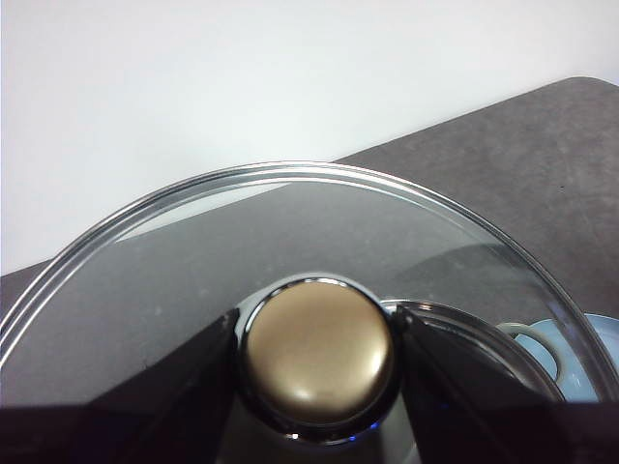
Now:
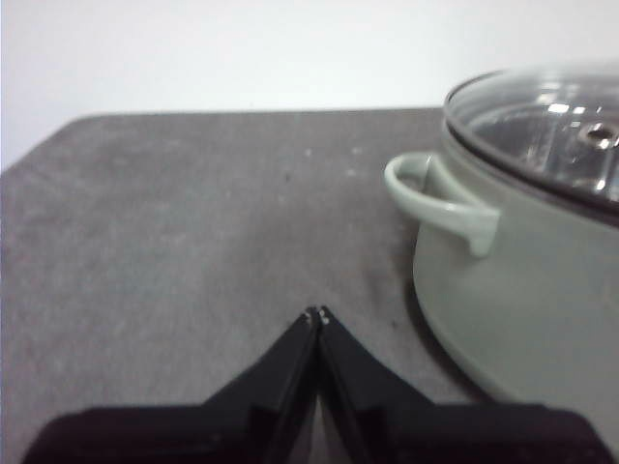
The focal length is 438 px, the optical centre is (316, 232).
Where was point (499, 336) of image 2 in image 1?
out of view
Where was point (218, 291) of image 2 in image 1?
out of view
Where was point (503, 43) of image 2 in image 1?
[306, 131]
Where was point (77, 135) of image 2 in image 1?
out of view
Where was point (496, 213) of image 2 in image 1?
out of view
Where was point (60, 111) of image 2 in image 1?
out of view
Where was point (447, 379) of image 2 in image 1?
out of view
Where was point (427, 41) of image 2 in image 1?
[238, 150]
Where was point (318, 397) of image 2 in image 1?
on the gripper
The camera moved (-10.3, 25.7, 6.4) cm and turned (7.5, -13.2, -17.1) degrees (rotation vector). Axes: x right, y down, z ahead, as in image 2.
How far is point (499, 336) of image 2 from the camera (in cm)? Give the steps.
Match in image 1: out of view, so can't triangulate
Depth by eye ~ 21.4 cm
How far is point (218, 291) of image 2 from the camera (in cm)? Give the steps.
Match in image 1: out of view, so can't triangulate
Depth by eye ~ 33.1 cm
